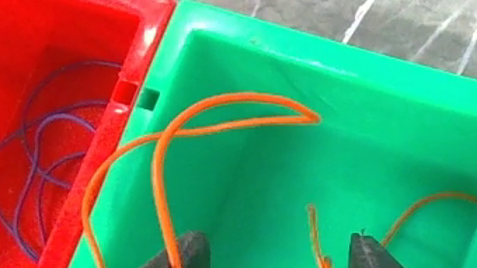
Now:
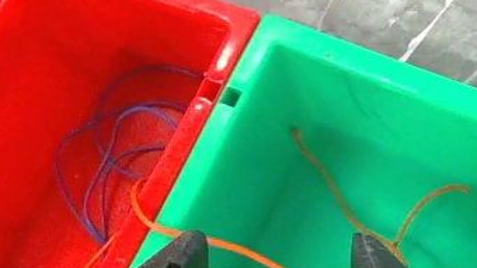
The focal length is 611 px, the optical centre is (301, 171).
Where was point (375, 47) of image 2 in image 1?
[318, 21]
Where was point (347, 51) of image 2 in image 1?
[273, 34]
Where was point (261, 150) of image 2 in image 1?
[196, 151]
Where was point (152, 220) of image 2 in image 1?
[73, 247]
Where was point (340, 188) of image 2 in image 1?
[293, 180]
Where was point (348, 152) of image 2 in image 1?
[299, 139]
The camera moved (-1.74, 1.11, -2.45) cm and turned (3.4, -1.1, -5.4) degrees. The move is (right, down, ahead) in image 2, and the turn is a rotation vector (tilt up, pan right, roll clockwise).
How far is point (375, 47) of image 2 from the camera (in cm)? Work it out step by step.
Same point in image 1: (318, 21)
Lens distortion: small
Corrected for the turn = (318, 21) rotated by (-3.4, 1.1, 5.4) degrees = (342, 62)
Parallax in x = 342 - 375 = -33 px
Pixels from centre = 342 - 301 = 41 px
Depth = (focal length * move right - pixels from centre * move ahead) / parallax = (611 * (-1.74) - 41 * (-2.45)) / (-33) = (-1063.14 - (-100.45)) / (-33) = -962.69 / (-33) = 29.2 cm
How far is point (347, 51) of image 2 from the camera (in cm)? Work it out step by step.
Same point in image 1: (273, 34)
Lens distortion: small
Corrected for the turn = (273, 34) rotated by (-3.4, 1.1, 5.4) degrees = (296, 70)
Parallax in x = 296 - 347 = -51 px
Pixels from centre = 296 - 301 = -5 px
Depth = (focal length * move right - pixels from centre * move ahead) / parallax = (611 * (-1.74) - (-5) * (-2.45)) / (-51) = (-1063.14 - 12.25) / (-51) = -1075.39 / (-51) = 21.1 cm
